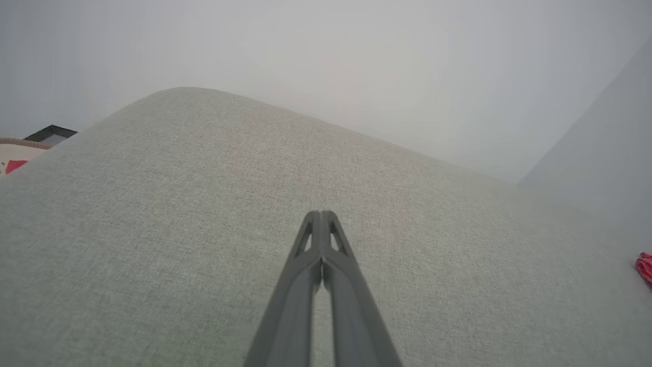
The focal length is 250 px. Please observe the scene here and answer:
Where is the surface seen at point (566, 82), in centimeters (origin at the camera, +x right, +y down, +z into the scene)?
(56.3, -26.6, 55.8)

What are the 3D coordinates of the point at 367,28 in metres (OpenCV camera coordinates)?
(0.087, -0.356, 0.522)

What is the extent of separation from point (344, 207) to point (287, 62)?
452mm

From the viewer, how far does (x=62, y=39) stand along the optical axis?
0.555m

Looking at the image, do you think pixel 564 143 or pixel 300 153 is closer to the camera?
pixel 300 153

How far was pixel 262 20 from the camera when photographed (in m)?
0.523

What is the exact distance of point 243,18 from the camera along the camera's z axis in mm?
523

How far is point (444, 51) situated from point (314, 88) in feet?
0.995

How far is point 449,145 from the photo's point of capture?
26.22 inches

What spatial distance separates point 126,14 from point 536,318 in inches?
34.84

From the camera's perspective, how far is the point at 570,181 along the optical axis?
0.707 m

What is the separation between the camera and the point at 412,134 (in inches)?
25.82

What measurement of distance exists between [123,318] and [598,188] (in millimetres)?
1097

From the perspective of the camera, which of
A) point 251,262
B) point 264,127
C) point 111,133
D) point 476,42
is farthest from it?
point 476,42

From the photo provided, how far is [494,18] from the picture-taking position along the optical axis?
496 mm

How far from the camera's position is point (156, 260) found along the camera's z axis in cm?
17.8

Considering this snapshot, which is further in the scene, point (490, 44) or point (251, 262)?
point (490, 44)

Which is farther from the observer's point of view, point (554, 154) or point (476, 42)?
point (554, 154)

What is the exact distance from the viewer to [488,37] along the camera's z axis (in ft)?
1.697

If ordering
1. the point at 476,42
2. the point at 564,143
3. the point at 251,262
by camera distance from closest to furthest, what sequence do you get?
the point at 251,262
the point at 476,42
the point at 564,143

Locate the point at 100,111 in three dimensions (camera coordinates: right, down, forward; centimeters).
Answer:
(-62.4, -23.3, 66.1)

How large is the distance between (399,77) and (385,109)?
7.8cm

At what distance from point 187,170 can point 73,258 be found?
0.380ft
